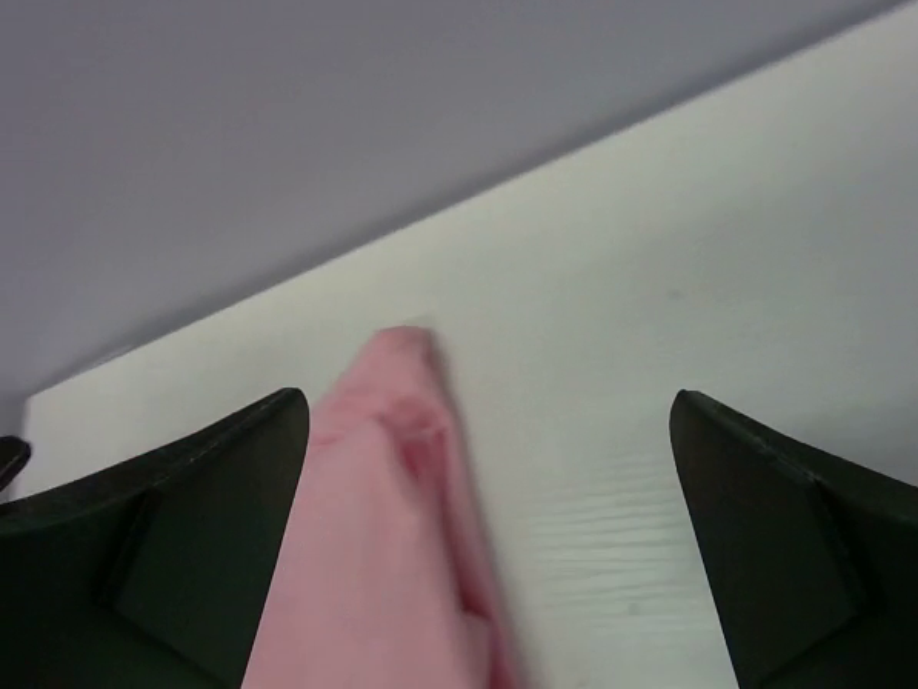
Q1. if the hand moves 0.055 metres straight ahead, does it still fall short of the spot @ (385, 551)
A1. No

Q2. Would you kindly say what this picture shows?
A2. The picture shows a piece of pink fabric lying on a pale surface, seen between two dark gripper fingers.

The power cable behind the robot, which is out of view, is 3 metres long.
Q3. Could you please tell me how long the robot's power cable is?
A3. 3 metres

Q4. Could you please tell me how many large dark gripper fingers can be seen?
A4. Two gripper fingers

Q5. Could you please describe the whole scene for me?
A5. A folded or creased piece of pink fabric lies on a whitish surface, reaching up from the bottom of the view. Dark gripper fingers come in from the left and right, and a greyish-purple area fills the upper left. The image is rather blurry and dimly lit.

